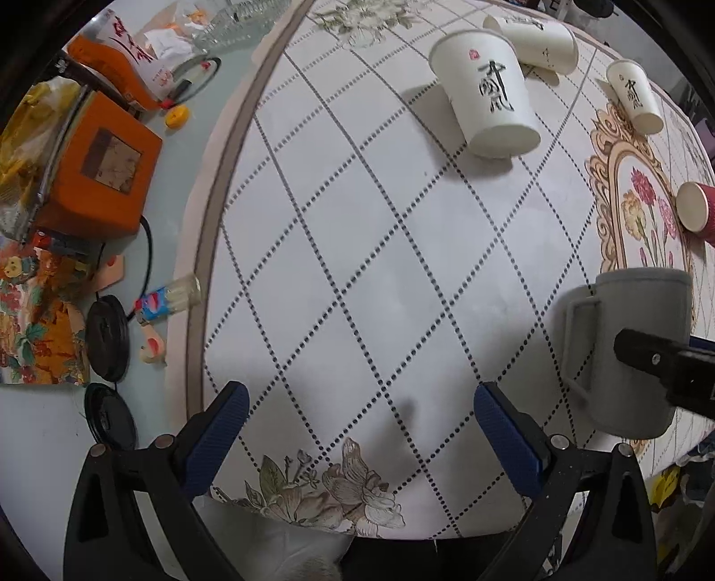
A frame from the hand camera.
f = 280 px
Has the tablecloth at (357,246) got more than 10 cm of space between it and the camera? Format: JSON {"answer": true}
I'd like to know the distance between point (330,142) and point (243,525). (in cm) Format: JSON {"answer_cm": 32.9}
